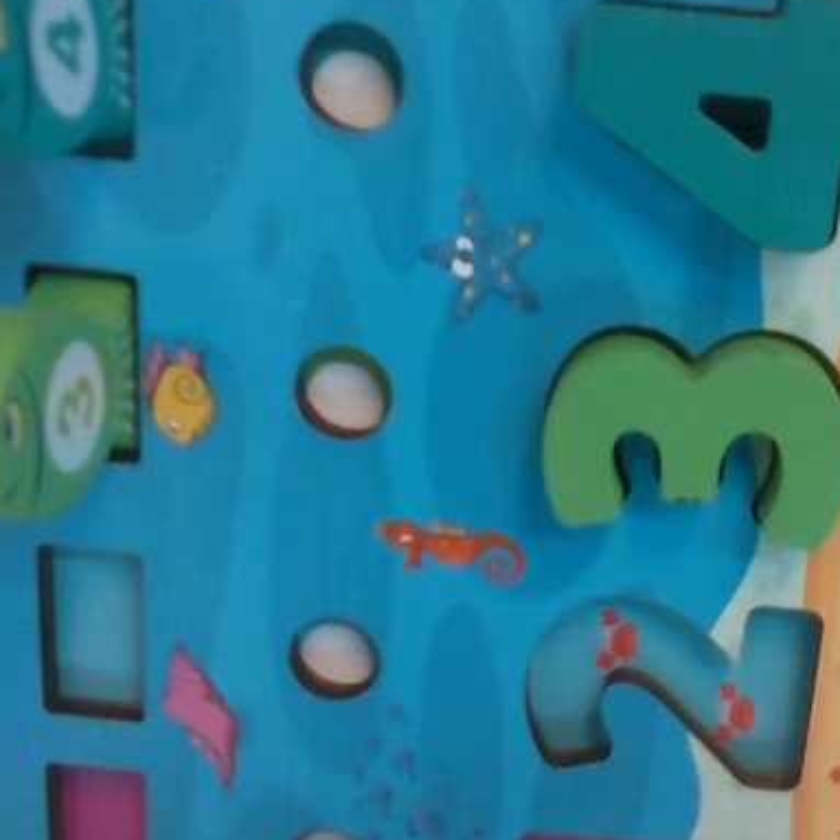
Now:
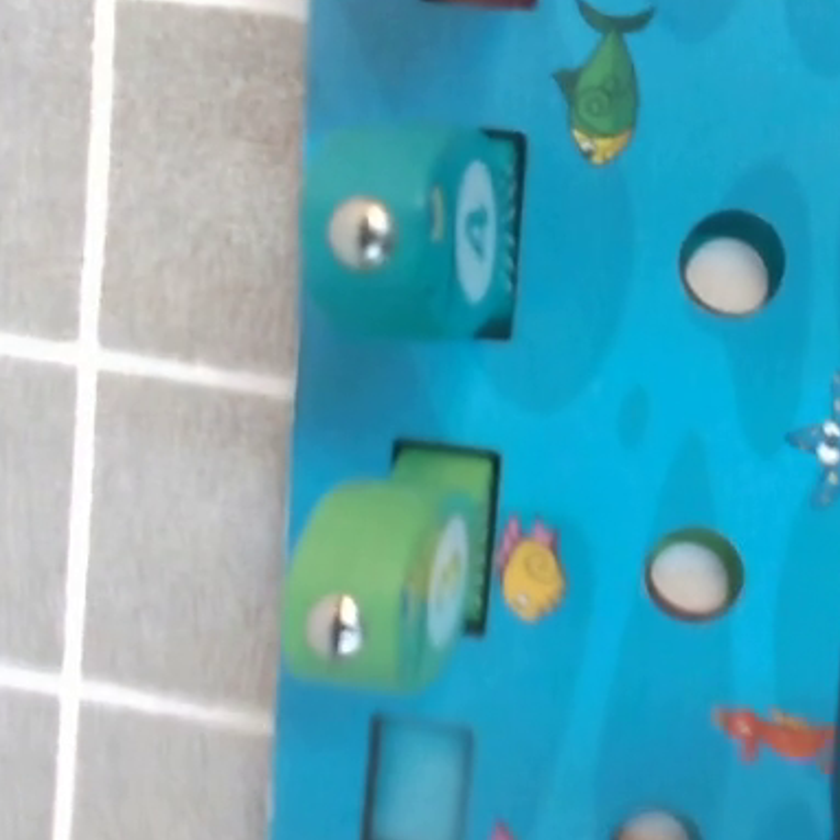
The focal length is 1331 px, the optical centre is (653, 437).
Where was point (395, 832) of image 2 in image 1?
[80, 661]
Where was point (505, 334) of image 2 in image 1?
[127, 152]
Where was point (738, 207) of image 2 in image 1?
[352, 17]
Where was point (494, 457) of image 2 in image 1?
[131, 280]
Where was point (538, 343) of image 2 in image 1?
[162, 160]
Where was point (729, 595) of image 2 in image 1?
[383, 411]
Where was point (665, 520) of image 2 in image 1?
[310, 339]
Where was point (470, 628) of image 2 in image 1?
[122, 455]
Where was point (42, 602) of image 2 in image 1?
out of view
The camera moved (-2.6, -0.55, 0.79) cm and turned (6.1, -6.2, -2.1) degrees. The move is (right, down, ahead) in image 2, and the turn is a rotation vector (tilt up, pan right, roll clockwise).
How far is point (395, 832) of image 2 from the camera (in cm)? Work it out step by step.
Match in image 1: (80, 661)
Lens distortion: small
With the camera's turn undone = (80, 661) rotated by (-6.1, 6.2, 2.1) degrees = (223, 779)
Disparity in x = 223 - 395 = -172 px
Pixels from centre = 223 - 653 = -430 px
Depth = (focal length * move right - pixels from centre * move ahead) / disparity = (1331 * (-2.6) - (-430) * 0.79) / (-172) = (-3460.6 - (-339.7)) / (-172) = -3120.9 / (-172) = 18.1 cm
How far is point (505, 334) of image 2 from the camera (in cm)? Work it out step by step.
Match in image 1: (127, 152)
Lens distortion: small
With the camera's turn undone = (127, 152) rotated by (-6.1, 6.2, 2.1) degrees = (302, 289)
Disparity in x = 302 - 505 = -203 px
Pixels from centre = 302 - 653 = -351 px
Depth = (focal length * move right - pixels from centre * move ahead) / disparity = (1331 * (-2.6) - (-351) * 0.79) / (-203) = (-3460.6 - (-277.29)) / (-203) = -3183.31 / (-203) = 15.7 cm
